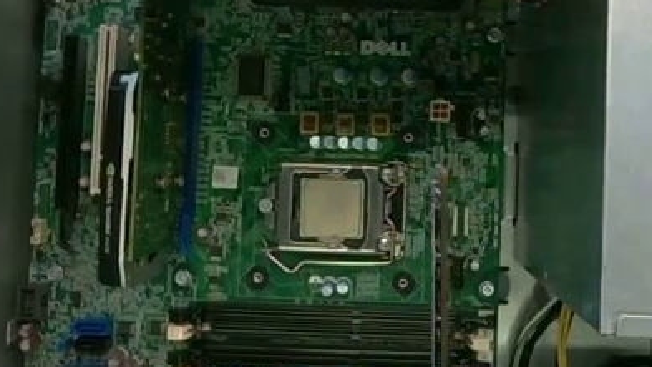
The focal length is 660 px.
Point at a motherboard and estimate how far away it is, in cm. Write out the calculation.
Position in the image: (271, 181)
Opposite edges: (36, 166), (501, 206)
Size in the image = √((501 - 36)² + (206 - 166)²) = 467 px
True size ≈ 24.2 cm
Depth = focal length · true size / size in the image = 660 · 24.2 / 467 = 34.2 cm
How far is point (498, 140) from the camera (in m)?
0.345
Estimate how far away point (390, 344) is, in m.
0.334
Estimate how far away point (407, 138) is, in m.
0.342
